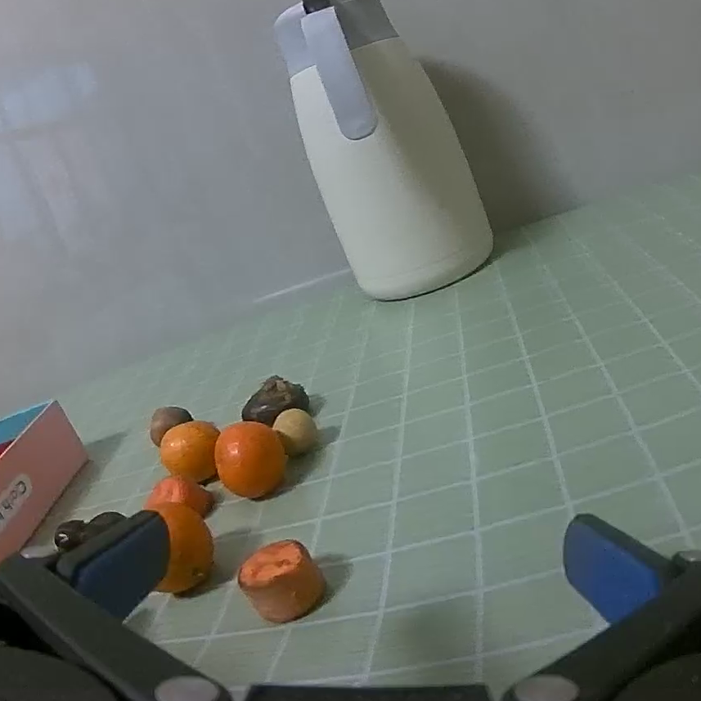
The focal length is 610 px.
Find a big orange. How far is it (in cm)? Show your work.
Position in the image: (249, 451)
Opposite edges: (250, 421), (250, 498)
Apparent span = 498 - 421 = 77 px
Real span ~ 3.9 cm
Distance from the camera = focal length * real span / apparent span = 610 * 3.9 / 77 = 30.9 cm
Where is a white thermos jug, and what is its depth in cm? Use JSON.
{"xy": [390, 167], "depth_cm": 45.1}
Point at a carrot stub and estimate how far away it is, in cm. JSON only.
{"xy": [281, 581], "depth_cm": 21.2}
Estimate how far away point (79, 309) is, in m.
0.702
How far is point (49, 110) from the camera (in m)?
0.594
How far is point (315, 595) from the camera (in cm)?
21.9
